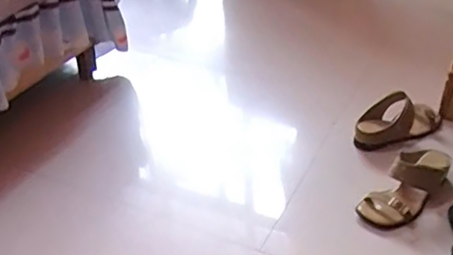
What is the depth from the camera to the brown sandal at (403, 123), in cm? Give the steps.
Edge pixels: (353, 139), (440, 116)
True span parallel to the image plane ≈ 20.6 cm
Span in pixels = √((440 - 353)² + (139 - 116)²) = 90 px
Focal length ≈ 550 px
Depth = focal length × true span / span in pixels = 550 × 20.6 / 90 = 125.9 cm
